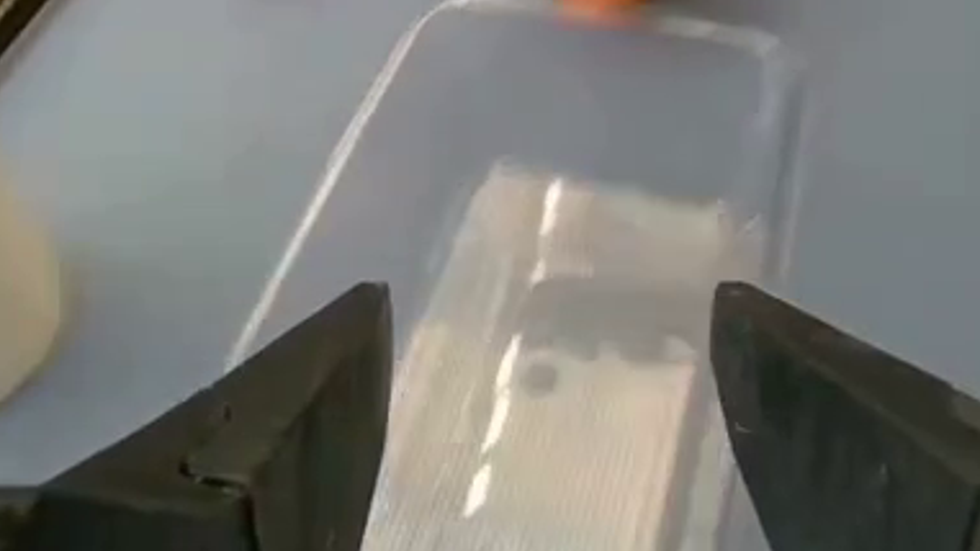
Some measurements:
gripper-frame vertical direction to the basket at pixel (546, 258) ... Down.
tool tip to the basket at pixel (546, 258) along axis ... 0.246 m.
